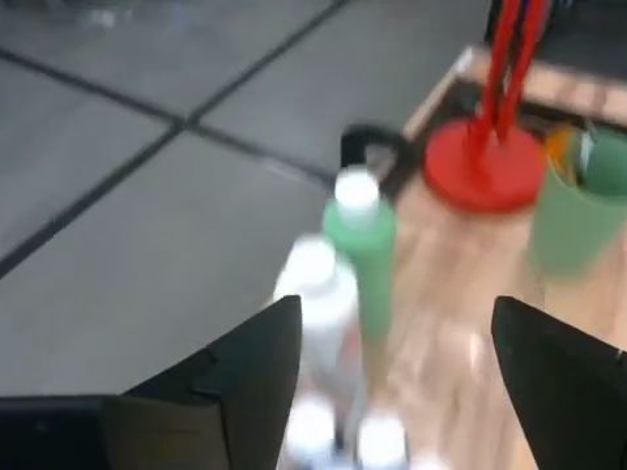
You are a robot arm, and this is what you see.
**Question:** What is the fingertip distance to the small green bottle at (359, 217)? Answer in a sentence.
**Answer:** The small green bottle at (359, 217) lies roughly 163 millimetres from the fingertips.

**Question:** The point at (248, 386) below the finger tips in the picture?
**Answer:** Yes.

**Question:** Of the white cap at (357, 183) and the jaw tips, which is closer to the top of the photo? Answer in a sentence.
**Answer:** The white cap at (357, 183) is closer to the top edge than the jaw tips.

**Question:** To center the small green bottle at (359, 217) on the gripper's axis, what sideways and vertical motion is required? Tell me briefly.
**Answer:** Go 17 millimetres to the left and 23 millimetres down.

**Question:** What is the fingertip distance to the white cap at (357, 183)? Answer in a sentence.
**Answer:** The white cap at (357, 183) lies roughly 171 millimetres from the fingertips.

